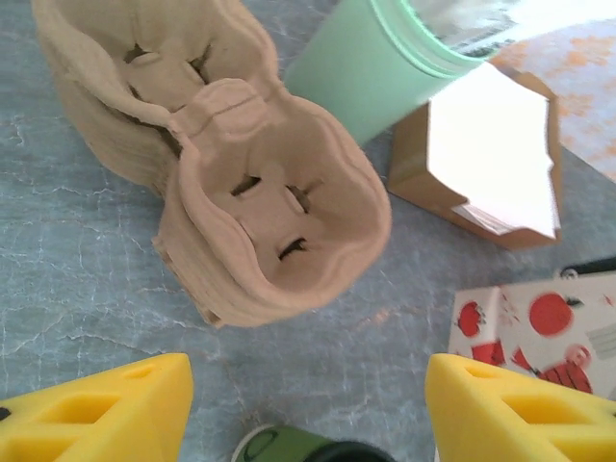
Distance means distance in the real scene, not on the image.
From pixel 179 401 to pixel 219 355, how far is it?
205 millimetres

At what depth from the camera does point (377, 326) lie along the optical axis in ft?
1.155

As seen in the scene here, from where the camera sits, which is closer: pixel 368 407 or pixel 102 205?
pixel 102 205

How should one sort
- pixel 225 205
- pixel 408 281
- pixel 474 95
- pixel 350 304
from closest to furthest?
pixel 225 205
pixel 350 304
pixel 408 281
pixel 474 95

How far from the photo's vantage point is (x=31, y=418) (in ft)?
0.204

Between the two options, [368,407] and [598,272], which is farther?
[598,272]

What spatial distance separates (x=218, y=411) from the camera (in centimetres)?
27.3

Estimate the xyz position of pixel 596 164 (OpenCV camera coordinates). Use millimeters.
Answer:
(503, -116, 644)

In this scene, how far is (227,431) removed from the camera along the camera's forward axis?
0.273 metres

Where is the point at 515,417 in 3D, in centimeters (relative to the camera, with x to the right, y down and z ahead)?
(3.5, 3.1, 6.2)

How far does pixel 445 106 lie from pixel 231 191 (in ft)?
0.928

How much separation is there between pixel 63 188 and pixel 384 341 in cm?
29.0

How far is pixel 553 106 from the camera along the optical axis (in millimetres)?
487

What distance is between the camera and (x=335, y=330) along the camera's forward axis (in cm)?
33.1

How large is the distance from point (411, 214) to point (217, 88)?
0.269m

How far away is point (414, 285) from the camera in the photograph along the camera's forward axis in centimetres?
38.3

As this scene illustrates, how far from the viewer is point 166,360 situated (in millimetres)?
85

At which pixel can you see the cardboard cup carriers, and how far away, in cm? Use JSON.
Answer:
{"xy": [270, 213], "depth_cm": 22.8}
